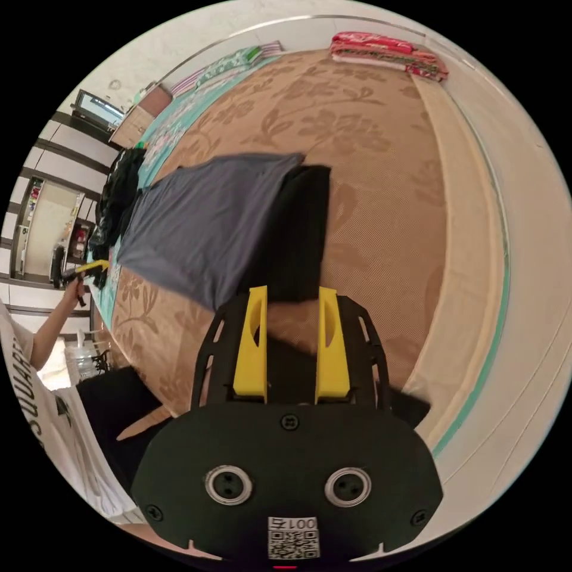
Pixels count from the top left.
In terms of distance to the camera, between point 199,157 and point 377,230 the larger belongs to point 199,157.
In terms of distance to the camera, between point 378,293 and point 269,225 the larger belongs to point 269,225.
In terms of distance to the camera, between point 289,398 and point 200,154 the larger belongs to point 200,154.
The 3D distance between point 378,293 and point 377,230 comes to 4.6 inches.
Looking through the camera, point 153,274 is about 18.1 inches away.
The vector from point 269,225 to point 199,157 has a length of 20.0 inches.
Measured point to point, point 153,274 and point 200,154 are 19.6 inches apart.
